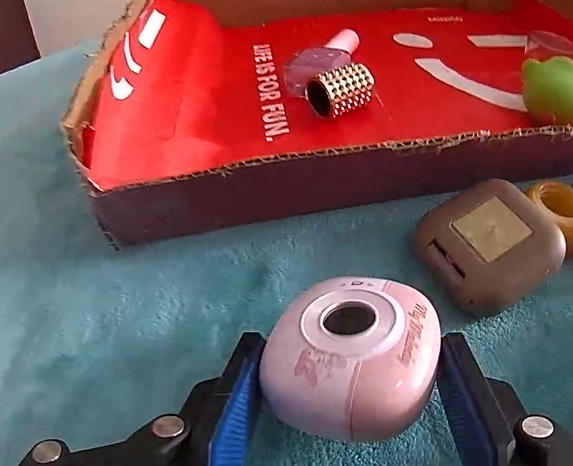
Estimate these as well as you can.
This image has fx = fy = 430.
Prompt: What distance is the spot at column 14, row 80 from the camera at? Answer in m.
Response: 0.380 m

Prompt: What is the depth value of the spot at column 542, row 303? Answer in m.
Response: 0.140 m

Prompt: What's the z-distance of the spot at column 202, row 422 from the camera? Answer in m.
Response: 0.082 m

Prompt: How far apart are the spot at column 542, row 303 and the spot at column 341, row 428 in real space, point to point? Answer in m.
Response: 0.099 m

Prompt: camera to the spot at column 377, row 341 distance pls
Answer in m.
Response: 0.099 m

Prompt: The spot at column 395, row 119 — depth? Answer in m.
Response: 0.224 m

